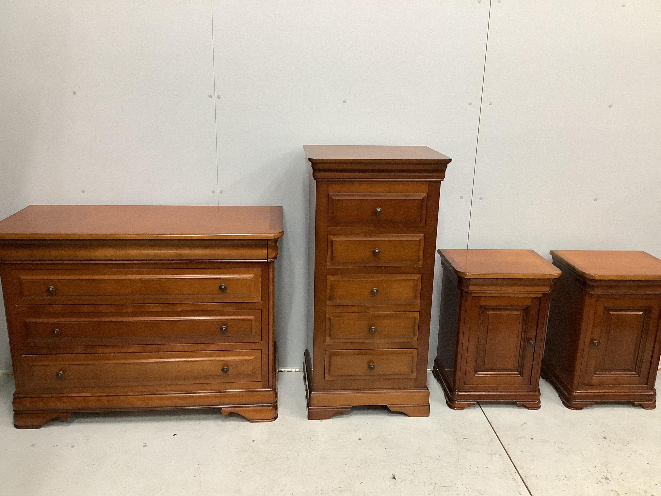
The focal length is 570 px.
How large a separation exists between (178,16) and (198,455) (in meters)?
1.79

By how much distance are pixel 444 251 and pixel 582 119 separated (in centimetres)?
89

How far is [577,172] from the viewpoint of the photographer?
2.73 meters

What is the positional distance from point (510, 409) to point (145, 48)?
225cm

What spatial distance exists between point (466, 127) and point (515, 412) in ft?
4.29

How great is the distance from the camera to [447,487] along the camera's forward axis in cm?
204

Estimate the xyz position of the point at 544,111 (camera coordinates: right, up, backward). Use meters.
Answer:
(1.00, 0.63, -2.64)

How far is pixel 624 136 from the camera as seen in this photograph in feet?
8.86

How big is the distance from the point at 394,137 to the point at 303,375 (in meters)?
1.23

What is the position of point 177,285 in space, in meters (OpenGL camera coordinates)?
(-0.60, -0.15, -2.23)

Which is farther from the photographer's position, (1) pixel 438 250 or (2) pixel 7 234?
(1) pixel 438 250

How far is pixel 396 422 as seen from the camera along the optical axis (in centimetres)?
244

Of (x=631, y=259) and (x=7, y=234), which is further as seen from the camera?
(x=631, y=259)

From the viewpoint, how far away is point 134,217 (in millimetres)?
2373

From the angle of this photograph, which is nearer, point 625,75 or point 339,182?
point 339,182

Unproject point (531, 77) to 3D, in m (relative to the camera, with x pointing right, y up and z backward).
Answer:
(0.92, 0.78, -2.59)

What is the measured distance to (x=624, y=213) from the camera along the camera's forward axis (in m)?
2.81

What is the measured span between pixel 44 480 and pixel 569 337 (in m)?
2.22

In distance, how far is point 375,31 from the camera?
2484 millimetres

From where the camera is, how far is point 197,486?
2.01 m

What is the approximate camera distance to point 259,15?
2430 millimetres
